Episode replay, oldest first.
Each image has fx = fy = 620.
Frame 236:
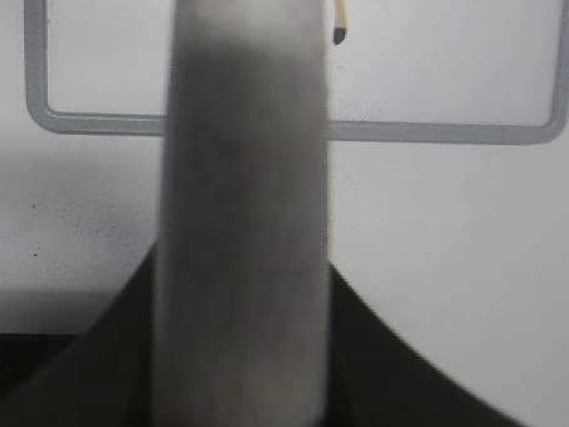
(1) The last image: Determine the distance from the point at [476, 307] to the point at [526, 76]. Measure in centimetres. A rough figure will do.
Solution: 10
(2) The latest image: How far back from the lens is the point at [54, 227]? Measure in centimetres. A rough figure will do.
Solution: 25
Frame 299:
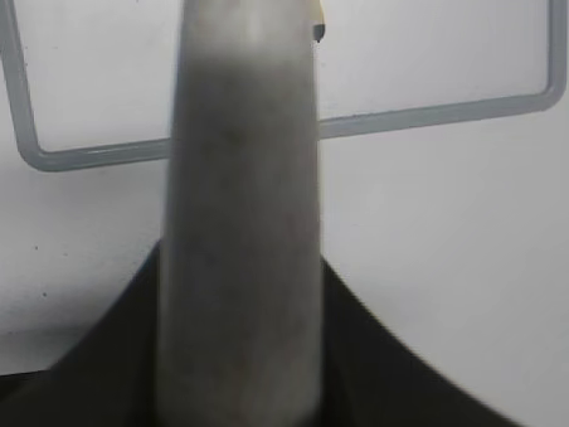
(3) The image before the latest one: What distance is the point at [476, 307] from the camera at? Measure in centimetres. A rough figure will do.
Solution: 29
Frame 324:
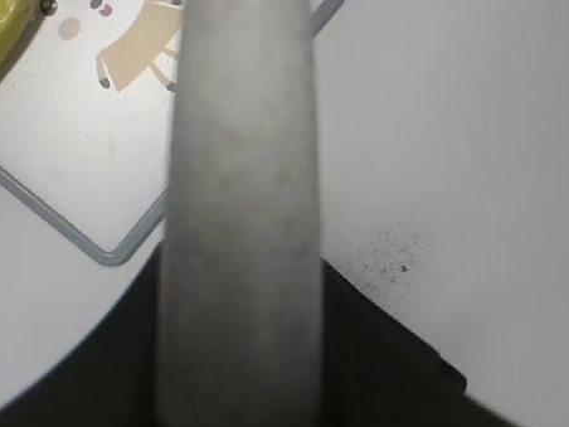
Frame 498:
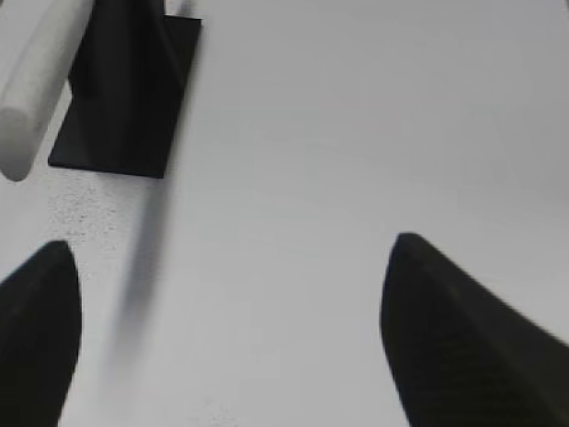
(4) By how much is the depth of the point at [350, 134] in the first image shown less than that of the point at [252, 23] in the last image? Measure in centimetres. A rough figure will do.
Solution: 24
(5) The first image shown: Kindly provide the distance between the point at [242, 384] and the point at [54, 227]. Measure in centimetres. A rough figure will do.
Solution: 19
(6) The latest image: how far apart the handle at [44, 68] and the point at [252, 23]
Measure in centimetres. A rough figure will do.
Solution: 27
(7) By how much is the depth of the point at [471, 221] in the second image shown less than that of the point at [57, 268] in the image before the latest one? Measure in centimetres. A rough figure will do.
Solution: 8
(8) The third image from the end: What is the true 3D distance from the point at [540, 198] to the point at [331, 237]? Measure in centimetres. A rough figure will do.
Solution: 9
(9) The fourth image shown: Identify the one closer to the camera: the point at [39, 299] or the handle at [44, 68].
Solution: point at [39, 299]
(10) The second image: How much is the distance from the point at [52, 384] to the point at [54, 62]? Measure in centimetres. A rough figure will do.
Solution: 18
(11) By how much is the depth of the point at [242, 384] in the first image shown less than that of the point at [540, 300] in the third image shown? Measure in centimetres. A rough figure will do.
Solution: 31
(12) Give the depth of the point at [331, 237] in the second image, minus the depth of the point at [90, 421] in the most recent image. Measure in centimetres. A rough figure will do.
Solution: -6
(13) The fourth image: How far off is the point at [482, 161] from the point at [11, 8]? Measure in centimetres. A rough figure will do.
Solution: 39
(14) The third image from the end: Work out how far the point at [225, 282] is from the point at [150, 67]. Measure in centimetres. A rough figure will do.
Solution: 17
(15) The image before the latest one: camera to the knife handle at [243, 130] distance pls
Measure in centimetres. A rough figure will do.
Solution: 8
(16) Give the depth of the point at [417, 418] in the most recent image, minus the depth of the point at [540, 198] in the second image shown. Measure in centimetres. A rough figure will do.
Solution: -17
